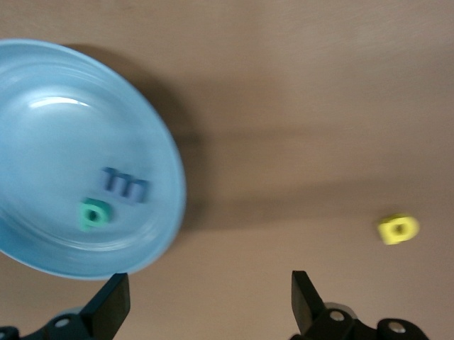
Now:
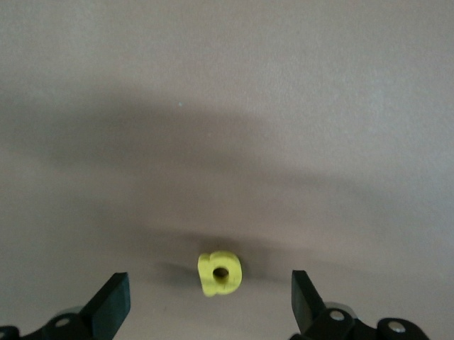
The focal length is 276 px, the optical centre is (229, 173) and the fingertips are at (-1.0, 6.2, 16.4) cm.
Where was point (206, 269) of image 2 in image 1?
[387, 228]
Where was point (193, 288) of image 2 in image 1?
[375, 241]
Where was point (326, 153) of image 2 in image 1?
out of view
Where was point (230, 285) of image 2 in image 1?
[409, 234]
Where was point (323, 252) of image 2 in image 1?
out of view
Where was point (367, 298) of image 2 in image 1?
out of view
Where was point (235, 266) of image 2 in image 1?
[411, 222]
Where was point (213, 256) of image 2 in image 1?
[391, 218]
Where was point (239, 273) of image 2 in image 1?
[416, 226]
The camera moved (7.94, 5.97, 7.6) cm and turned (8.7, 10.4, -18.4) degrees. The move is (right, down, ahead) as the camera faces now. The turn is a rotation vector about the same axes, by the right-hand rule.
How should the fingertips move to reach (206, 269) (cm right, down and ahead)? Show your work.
Same point in image 1: (387, 228)
Lens distortion: small
With the camera's turn undone = (387, 228) rotated by (-8.7, -10.4, 18.4) degrees = (303, 306)
Parallax in x = 303 - 206 = 97 px
Pixels from centre = 303 - 229 = 74 px
Depth = (focal length * move right - pixels from centre * move ahead) / parallax = (276 * 7.94 - 74 * 7.6) / 97 = (2191.44 - 562.4) / 97 = 1629.04 / 97 = 16.8 cm
Right of the camera = (x - centre x) * depth / focal length = (206 - 229) * 16.8 / 276 = -1.4 cm
Down from the camera = (y - centre y) * depth / focal length = (269 - 173) * 16.8 / 276 = 5.8 cm
Offset = (right, down, depth) - fingertips = (-1.4, 5.8, 16.8) - (-1.0, 6.2, 16.4) = (-0.4, -0.4, 0.4) cm
If I closed now, would that point be between the fingertips? yes
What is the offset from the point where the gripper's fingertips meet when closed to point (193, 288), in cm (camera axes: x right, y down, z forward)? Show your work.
Same point in image 1: (375, 241)
Lens distortion: small
With the camera's turn undone = (375, 241) rotated by (-8.7, -10.4, 18.4) degrees = (289, 316)
Parallax in x = 289 - 193 = 96 px
Pixels from centre = 289 - 229 = 60 px
Depth = (focal length * move right - pixels from centre * move ahead) / parallax = (276 * 7.94 - 60 * 7.6) / 96 = (2191.44 - 456) / 96 = 1735.44 / 96 = 18.1 cm
Right of the camera = (x - centre x) * depth / focal length = (193 - 229) * 18.1 / 276 = -2.4 cm
Down from the camera = (y - centre y) * depth / focal length = (288 - 173) * 18.1 / 276 = 7.5 cm
Offset = (right, down, depth) - fingertips = (-2.4, 7.5, 18.1) - (-1.0, 6.2, 16.4) = (-1.4, 1.3, 1.7) cm
If I closed now, would that point be between the fingertips? maybe
